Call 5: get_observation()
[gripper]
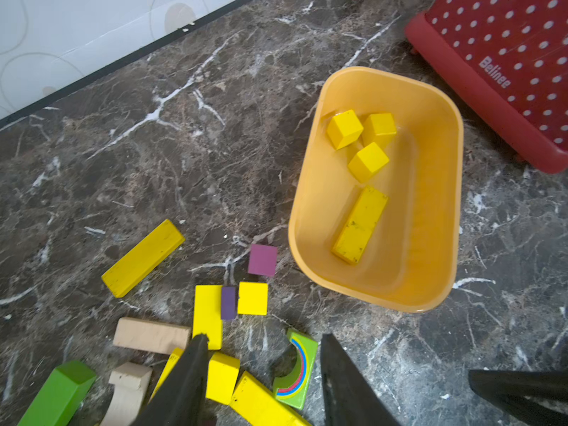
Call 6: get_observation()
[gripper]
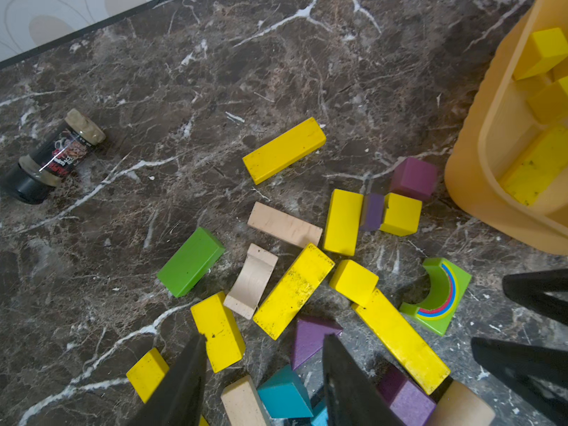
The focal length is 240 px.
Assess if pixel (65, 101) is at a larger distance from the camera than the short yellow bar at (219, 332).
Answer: yes
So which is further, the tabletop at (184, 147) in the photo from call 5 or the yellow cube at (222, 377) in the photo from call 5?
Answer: the tabletop
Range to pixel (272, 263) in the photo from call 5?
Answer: 25.7 cm
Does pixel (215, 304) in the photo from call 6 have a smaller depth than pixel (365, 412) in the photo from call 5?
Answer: no
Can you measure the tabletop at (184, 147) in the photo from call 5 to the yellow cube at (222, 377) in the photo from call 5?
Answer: 25.6 cm
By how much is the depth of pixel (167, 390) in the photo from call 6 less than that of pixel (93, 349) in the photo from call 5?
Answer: 17.5 cm
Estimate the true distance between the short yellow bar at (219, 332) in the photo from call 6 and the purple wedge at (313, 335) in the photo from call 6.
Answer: 8.5 cm
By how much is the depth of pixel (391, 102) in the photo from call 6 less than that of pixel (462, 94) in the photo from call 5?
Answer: 6.2 cm
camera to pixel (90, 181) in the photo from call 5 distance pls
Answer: 28.3 cm
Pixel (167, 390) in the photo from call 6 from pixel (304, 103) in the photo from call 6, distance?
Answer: 28.5 cm
